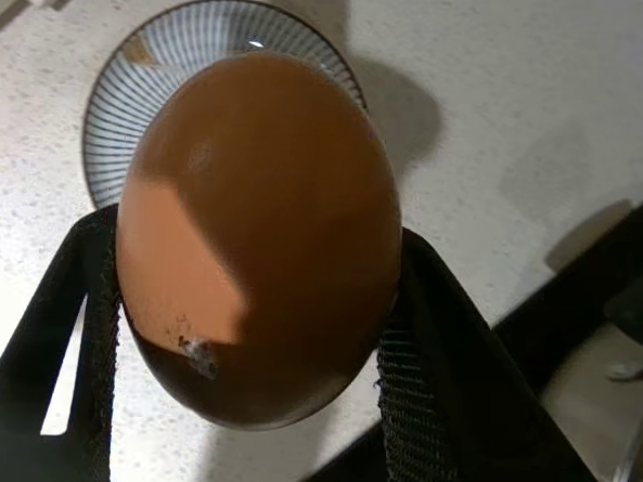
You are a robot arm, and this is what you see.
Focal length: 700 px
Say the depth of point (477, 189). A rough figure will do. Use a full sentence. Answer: Point (477, 189) lies at roughly 52 cm from the camera.
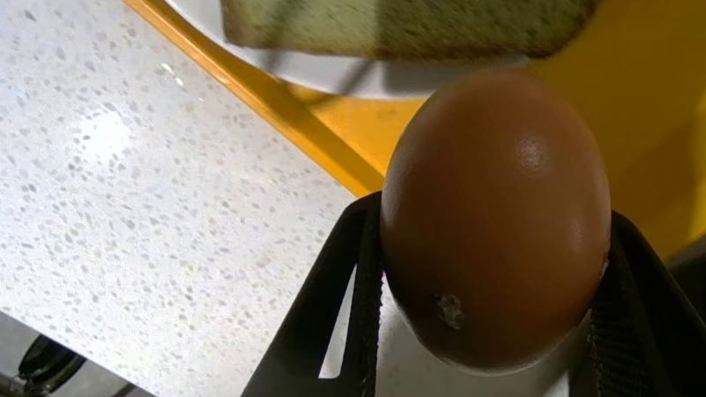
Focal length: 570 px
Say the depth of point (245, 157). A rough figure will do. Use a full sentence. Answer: Point (245, 157) lies at roughly 27 cm from the camera.
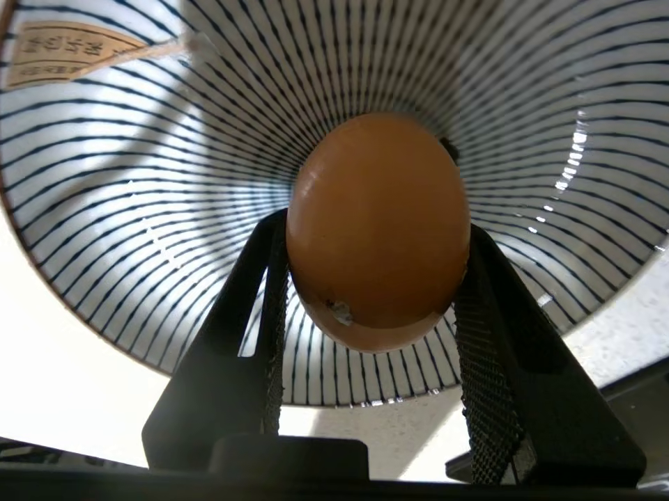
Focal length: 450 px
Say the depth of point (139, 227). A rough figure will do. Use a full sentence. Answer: Point (139, 227) lies at roughly 14 cm from the camera.
